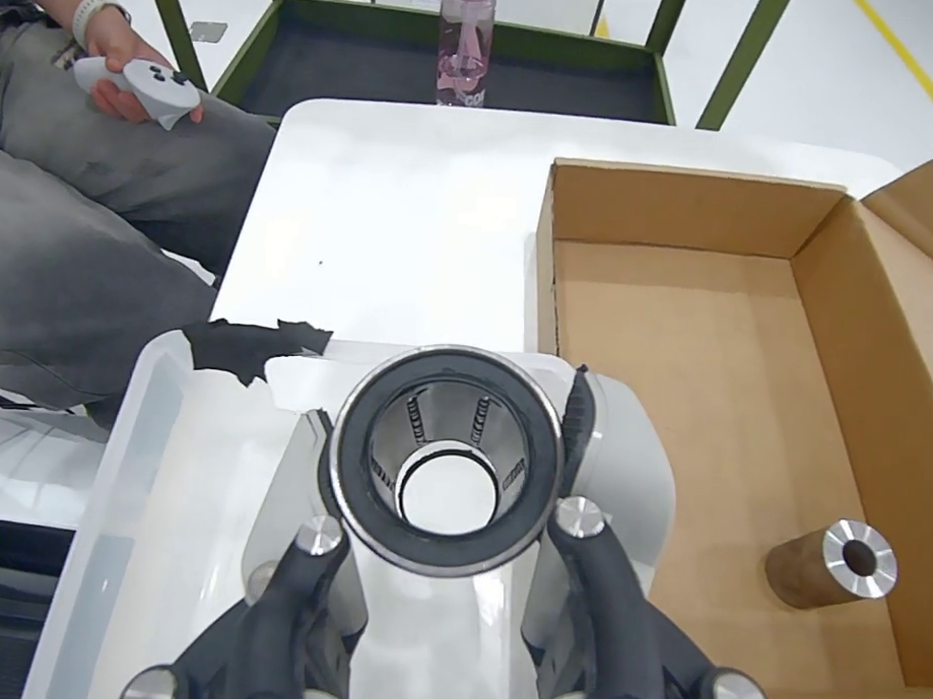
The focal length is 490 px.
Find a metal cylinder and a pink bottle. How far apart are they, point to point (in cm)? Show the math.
Metal cylinder: at (835, 567), depth ≈ 22.1 cm
Pink bottle: at (464, 26), depth ≈ 62.9 cm
Gap across the image ≈ 61.9 cm
Depth gap = 62.9 − 22.1 = 40.8 cm
Straight-line distance = √(gap across the image² + depth gap²) = √(61.9² + 40.8²) = 74.1 cm
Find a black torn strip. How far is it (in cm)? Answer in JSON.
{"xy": [239, 348], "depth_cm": 21.5}
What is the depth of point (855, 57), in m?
1.778
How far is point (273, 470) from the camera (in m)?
0.290
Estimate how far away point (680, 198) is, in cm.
33.1
